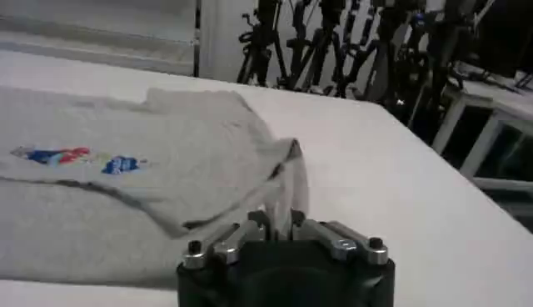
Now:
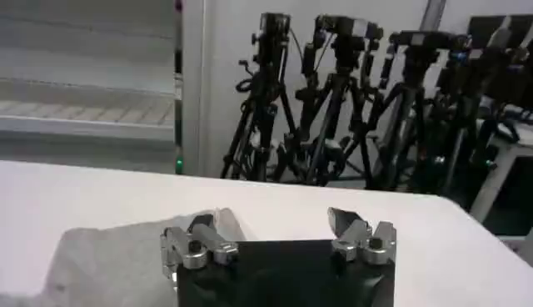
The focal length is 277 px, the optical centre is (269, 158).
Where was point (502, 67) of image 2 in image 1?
[458, 29]
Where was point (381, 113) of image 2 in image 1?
[360, 66]
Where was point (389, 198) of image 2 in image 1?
[338, 101]
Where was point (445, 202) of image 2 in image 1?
[376, 106]
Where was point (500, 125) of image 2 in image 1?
[449, 76]
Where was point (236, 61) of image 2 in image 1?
[240, 15]
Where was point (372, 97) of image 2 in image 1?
[353, 52]
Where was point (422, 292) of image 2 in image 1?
[338, 127]
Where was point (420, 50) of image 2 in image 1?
[392, 11]
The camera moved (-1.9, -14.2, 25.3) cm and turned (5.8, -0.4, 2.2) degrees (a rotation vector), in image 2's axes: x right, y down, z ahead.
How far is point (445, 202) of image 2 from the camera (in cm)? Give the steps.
Match in image 1: (376, 106)
Lens distortion: small
With the camera's turn undone = (376, 106) rotated by (-5.8, 0.4, -2.2) degrees = (375, 130)
Parallax in y = 130 − 202 = -72 px
Pixels from centre = 130 − 158 = -28 px
Depth = (focal length × move down − pixels from centre × move ahead) ÷ parallax = (277 × (-14.2) − (-28) × 25.3) ÷ (-72) = (-3933.4 − (-708.4)) ÷ (-72) = -3225 ÷ (-72) = 44.8 cm
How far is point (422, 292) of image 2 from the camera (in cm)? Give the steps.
Match in image 1: (338, 127)
Lens distortion: small
With the camera's turn undone = (338, 127) rotated by (-5.8, 0.4, -2.2) degrees = (339, 152)
Parallax in y = 152 − 292 = -140 px
Pixels from centre = 152 − 158 = -6 px
Depth = (focal length × move down − pixels from centre × move ahead) ÷ parallax = (277 × (-14.2) − (-6) × 25.3) ÷ (-140) = (-3933.4 − (-151.8)) ÷ (-140) = -3781.6 ÷ (-140) = 27.0 cm
